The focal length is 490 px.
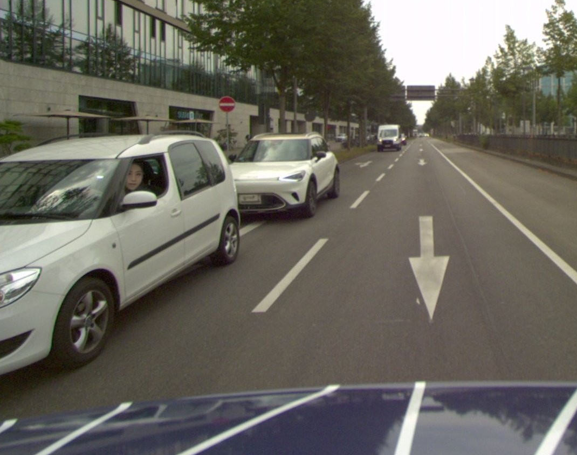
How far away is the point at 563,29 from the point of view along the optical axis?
16.5 m

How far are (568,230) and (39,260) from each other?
6.94 m

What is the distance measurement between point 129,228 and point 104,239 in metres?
0.23

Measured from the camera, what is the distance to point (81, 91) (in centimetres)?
3047

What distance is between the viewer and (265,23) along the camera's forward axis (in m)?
17.3

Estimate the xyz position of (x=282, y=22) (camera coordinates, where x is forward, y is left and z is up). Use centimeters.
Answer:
(1723, 20, 723)

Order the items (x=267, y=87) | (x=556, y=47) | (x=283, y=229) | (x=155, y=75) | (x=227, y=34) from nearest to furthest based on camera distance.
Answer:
1. (x=283, y=229)
2. (x=556, y=47)
3. (x=227, y=34)
4. (x=155, y=75)
5. (x=267, y=87)

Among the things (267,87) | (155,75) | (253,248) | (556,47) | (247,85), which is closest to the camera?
(253,248)

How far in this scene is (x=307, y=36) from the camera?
18.4m

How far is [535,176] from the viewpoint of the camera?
15.5m

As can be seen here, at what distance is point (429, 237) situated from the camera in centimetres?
759

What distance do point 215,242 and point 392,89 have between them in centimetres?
3590

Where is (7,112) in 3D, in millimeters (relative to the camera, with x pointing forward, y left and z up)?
(26056, 12277, 5490)

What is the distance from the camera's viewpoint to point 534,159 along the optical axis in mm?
20300

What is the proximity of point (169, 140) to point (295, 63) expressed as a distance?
20361mm

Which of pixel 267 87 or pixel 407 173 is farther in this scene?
pixel 267 87

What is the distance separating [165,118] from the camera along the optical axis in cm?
3906

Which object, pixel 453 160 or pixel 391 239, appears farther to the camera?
pixel 453 160

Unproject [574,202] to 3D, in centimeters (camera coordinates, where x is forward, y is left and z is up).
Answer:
(972, -623, 41)

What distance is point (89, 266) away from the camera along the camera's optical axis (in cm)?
414

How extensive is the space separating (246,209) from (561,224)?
5.48 meters

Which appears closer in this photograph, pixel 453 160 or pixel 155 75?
pixel 453 160

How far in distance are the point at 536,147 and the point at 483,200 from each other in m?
11.9
